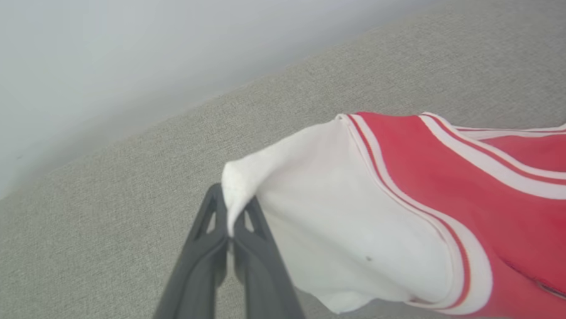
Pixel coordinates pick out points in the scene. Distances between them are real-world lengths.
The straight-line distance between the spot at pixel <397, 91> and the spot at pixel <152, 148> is 26.2 cm.
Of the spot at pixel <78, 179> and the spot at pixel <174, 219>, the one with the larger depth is the spot at pixel <78, 179>.
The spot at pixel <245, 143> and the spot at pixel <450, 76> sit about 21.8 cm from each other.
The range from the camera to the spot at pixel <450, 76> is 33.3 cm.
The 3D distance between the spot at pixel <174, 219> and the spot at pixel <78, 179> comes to 13.6 cm.
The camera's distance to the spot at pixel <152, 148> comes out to 32.1 cm.
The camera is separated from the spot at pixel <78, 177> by 30.8 cm.
